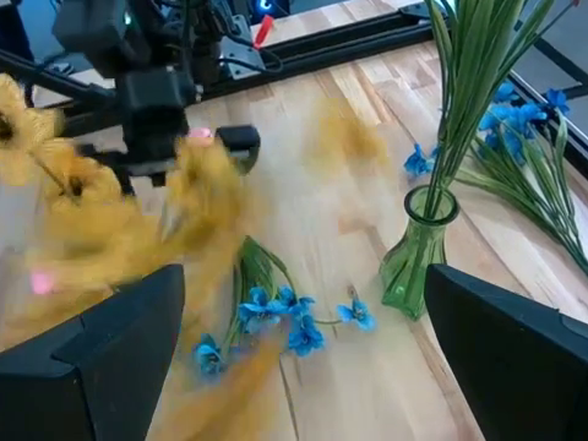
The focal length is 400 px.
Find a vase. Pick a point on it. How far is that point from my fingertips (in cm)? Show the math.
Where the fingertips would meet: at (314, 284), depth ≈ 10.9 cm
Vase: at (419, 250), depth ≈ 29.8 cm
Forward = object depth − fingertip depth = 29.8 − 10.9 = 18.9 cm
Right of the fingertips ≈ 9.7 cm
Down from the fingertips ≈ 0.7 cm
Total distance = √(forward² + right² + down²) = √(18.9² + 9.7² + 0.7²) = 21.3 cm
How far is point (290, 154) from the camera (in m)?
0.505
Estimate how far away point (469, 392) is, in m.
0.087
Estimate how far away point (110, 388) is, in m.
0.067
